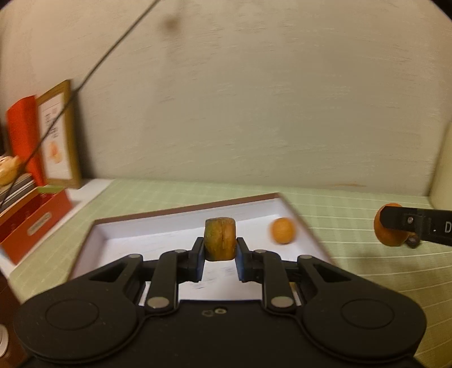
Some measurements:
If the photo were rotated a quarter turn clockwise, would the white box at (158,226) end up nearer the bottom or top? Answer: Top
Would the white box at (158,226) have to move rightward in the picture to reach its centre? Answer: Yes
